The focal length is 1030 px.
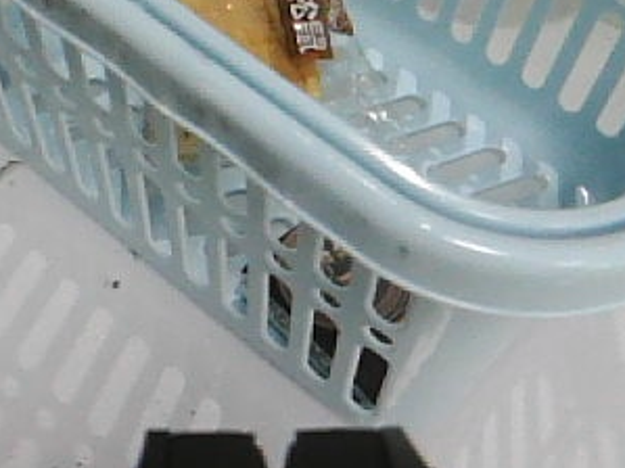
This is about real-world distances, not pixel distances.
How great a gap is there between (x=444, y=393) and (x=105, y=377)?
131mm

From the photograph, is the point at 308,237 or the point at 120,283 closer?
the point at 308,237

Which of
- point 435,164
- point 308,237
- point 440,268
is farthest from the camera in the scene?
point 435,164

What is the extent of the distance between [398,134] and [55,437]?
0.646ft

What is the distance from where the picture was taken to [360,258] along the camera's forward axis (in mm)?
229

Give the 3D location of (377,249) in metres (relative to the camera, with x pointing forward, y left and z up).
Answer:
(0.224, -0.014, -0.003)

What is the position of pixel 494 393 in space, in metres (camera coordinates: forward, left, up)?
(0.406, -0.071, -0.062)

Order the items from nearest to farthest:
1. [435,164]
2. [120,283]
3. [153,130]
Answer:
[153,130]
[120,283]
[435,164]

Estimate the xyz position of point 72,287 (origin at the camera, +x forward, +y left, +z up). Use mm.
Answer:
(410, 97, -21)

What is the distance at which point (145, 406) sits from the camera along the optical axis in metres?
0.387

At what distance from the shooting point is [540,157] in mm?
460

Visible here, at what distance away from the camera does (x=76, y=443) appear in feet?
1.235

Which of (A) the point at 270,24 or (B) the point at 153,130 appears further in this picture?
(A) the point at 270,24

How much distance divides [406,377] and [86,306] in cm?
14.5

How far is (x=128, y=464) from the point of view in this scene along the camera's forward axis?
375 millimetres

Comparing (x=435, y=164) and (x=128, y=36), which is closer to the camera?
(x=128, y=36)

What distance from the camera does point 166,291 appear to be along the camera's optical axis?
1.350ft

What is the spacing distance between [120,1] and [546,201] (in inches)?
10.19

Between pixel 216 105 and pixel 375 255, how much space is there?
4.9cm

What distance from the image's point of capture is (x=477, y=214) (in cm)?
21.8

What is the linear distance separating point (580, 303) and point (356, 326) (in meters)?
0.099

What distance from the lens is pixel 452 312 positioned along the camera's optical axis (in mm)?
280

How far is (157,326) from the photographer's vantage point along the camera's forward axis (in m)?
0.405
